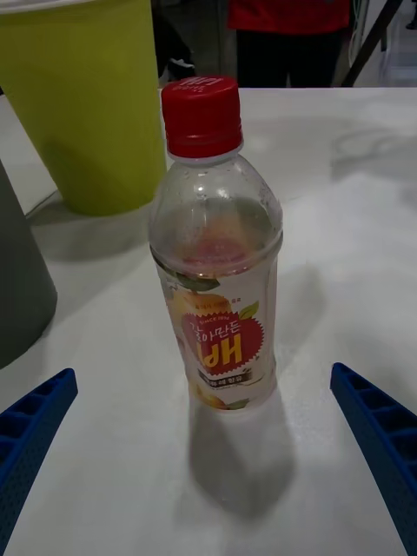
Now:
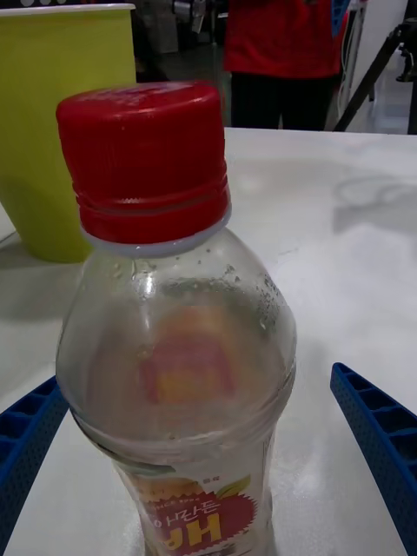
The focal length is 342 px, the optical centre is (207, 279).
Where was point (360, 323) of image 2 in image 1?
[348, 252]
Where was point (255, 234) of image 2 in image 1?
hidden
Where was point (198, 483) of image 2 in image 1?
[228, 302]
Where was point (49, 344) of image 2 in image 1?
[100, 277]
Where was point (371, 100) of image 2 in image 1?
[383, 50]
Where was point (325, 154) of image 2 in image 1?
[328, 110]
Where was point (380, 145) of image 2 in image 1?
[381, 99]
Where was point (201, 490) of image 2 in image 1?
[230, 309]
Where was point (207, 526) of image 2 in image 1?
[233, 345]
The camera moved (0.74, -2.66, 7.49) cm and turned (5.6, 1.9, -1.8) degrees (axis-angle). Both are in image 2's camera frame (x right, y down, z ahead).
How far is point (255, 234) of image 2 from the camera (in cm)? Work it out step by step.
Match in image 1: hidden, so can't triangulate
Estimated depth ≈ 41.5 cm
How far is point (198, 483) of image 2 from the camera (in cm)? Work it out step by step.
Match in image 1: (228, 302)
Lens distortion: small
Corrected for the turn = (228, 302) rotated by (-5.6, -1.9, 1.8) degrees = (216, 336)
Shift in y = 336 - 483 = -147 px
Pixels from centre = 336 - 279 = 57 px
Depth = (focal length × move down - pixels from centre × move ahead) / shift = (342 × (-2.66) - 57 × 7.49) / (-147) = (-909.72 - 426.93) / (-147) = -1336.65 / (-147) = 9.1 cm
